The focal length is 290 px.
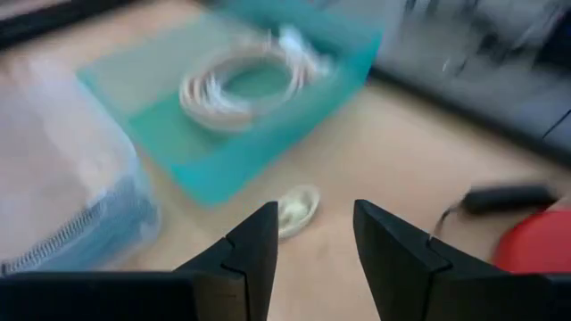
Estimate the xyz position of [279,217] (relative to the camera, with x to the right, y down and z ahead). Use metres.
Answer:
(-0.006, 0.043, 0.231)

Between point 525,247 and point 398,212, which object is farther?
point 398,212

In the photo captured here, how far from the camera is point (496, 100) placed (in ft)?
5.47

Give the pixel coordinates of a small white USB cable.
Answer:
(296,211)

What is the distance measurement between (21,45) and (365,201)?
56.7 cm

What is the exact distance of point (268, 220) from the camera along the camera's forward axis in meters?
0.09

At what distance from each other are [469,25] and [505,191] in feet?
8.70

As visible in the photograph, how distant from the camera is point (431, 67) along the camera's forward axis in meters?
1.89

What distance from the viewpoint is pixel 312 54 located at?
1.209ft

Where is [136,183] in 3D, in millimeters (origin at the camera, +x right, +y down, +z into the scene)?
(-128, 18, 246)

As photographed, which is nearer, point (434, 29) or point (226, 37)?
point (226, 37)

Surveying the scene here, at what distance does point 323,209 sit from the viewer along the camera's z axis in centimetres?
24.2

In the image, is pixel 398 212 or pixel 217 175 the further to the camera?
pixel 398 212

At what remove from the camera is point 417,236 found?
73 millimetres

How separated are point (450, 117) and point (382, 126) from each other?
0.07m

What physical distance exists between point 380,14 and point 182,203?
264.8 cm

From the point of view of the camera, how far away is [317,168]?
0.881 feet

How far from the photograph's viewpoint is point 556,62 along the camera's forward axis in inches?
70.02
